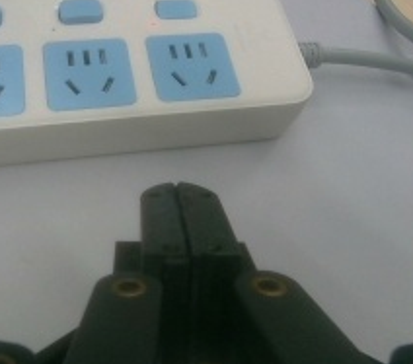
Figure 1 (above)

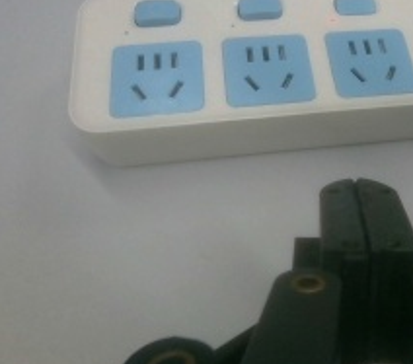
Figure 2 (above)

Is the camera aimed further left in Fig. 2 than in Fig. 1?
Yes
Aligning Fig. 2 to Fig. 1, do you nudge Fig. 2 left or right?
Left
